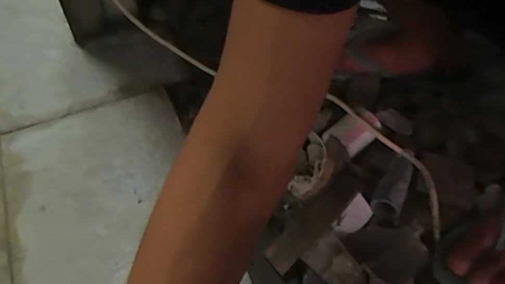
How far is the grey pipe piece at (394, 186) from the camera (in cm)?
47.2
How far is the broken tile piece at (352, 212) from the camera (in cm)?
46.1
